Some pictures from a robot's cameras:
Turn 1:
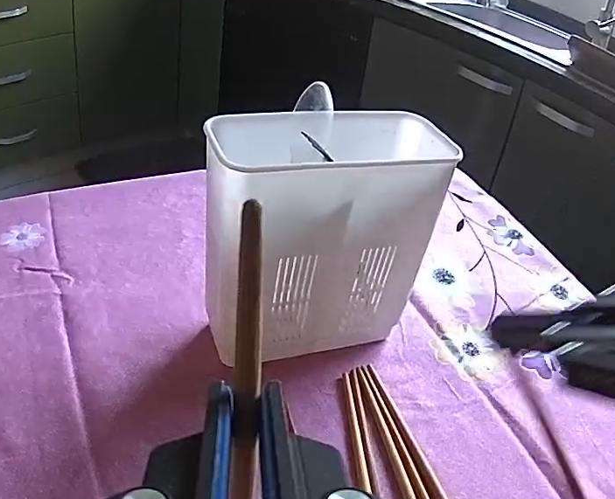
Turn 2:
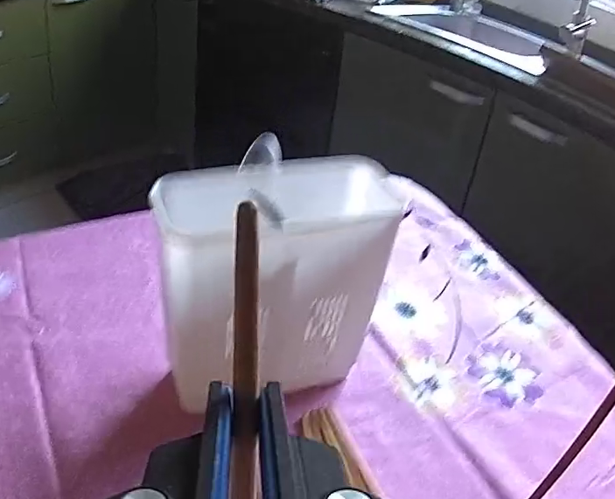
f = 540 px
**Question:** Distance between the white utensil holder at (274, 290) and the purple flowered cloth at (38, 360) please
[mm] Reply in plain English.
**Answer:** The estimated distance from the purple flowered cloth at (38, 360) to the white utensil holder at (274, 290) is 210 millimetres.

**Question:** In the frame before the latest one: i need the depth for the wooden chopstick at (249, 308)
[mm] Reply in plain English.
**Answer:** The wooden chopstick at (249, 308) appears at a camera distance of 136 millimetres.

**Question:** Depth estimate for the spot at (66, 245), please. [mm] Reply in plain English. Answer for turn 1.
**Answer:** In camera coordinates, the spot at (66, 245) has a depth of 434 millimetres.

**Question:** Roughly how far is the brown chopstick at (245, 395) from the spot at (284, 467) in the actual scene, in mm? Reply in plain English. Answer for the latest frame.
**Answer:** The 3D distance between the brown chopstick at (245, 395) and the spot at (284, 467) comes to 36 millimetres.

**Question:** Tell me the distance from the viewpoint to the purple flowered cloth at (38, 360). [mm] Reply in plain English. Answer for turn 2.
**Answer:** The purple flowered cloth at (38, 360) sits 376 millimetres from the camera.

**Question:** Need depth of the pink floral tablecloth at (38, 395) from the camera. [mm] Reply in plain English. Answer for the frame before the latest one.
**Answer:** The range from the camera to the pink floral tablecloth at (38, 395) is 311 millimetres.

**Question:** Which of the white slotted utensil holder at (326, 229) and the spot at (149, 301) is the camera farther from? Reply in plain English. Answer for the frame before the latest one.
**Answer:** Depth comparison of the white slotted utensil holder at (326, 229) and the spot at (149, 301): the farther is the spot at (149, 301).

